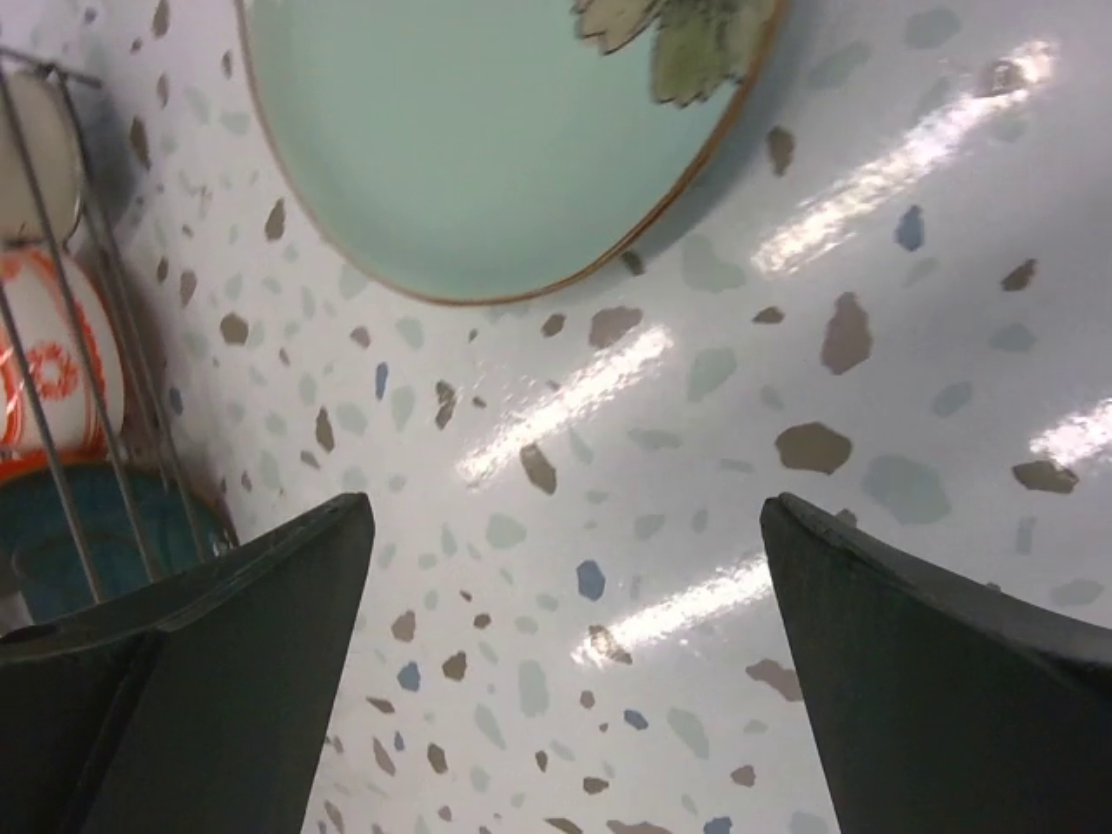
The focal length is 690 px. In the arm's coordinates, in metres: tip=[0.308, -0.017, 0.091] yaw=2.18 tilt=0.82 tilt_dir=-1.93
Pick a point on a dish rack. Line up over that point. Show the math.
Dish rack: at (148, 442)
Going straight down, the gripper lands at: (699, 434)
Gap right in the image: about -0.292 m
Gap up in the image: about -0.036 m
Image right, in the arm's axes = (cos(yaw), sin(yaw)) = (cos(2.18), sin(2.18)) = (-0.572, 0.820)
Image up, in the arm's axes = (-sin(yaw), cos(yaw)) = (-0.820, -0.572)
Move = gap right * image right + gap up * image up = -0.292 * (-0.572, 0.820) + (-0.036) * (-0.820, -0.572) = (0.197, -0.219) m
New position = tip + move = (0.308, -0.017) + (0.197, -0.219) = (0.505, -0.236) m
Distance to move = sqrt(0.197^2 + (-0.219)^2) = 0.295 m
Lined up to begin with (within 0.02 m)? 0.295 >= 0.02, so no
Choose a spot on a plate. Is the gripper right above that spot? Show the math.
Plate: at (480, 148)
Going straight down, the gripper lands at: (699, 434)
Gap right in the image: about -0.081 m
Gap up in the image: about 0.092 m
Image right, in the arm's axes = (cos(yaw), sin(yaw)) = (cos(2.18), sin(2.18)) = (-0.572, 0.820)
Image up, in the arm's axes = (-sin(yaw), cos(yaw)) = (-0.820, -0.572)
Move = gap right * image right + gap up * image up = -0.081 * (-0.572, 0.820) + 0.092 * (-0.820, -0.572) = (-0.029, -0.119) m
New position = tip + move = (0.308, -0.017) + (-0.029, -0.119) = (0.279, -0.136) m
Distance to move = sqrt((-0.029)^2 + (-0.119)^2) = 0.122 m
Lined up (within 0.02 m)? 0.122 >= 0.02, so no
